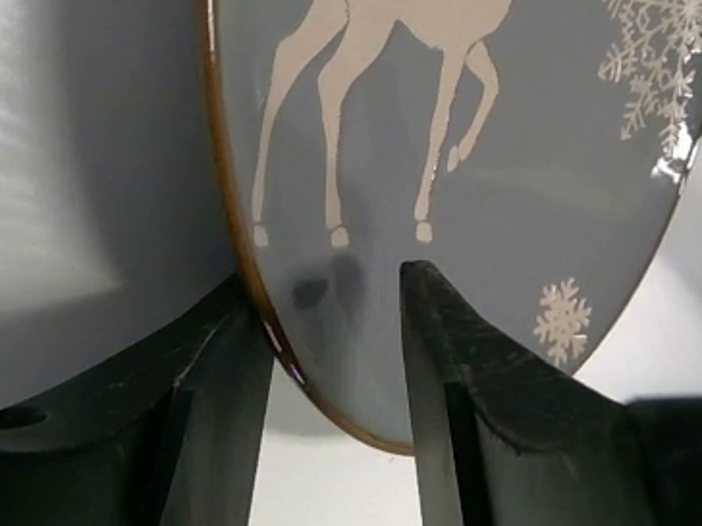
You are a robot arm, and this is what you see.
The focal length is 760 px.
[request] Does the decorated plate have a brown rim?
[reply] Yes, the decorated plate has a brown rim.
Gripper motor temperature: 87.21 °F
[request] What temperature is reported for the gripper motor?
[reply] The reported gripper motor temperature is 87.21 °F.
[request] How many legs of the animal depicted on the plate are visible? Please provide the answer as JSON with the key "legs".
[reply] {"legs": 4}
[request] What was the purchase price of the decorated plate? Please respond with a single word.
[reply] Unknown
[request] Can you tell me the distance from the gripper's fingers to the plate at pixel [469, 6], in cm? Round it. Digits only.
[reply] 7
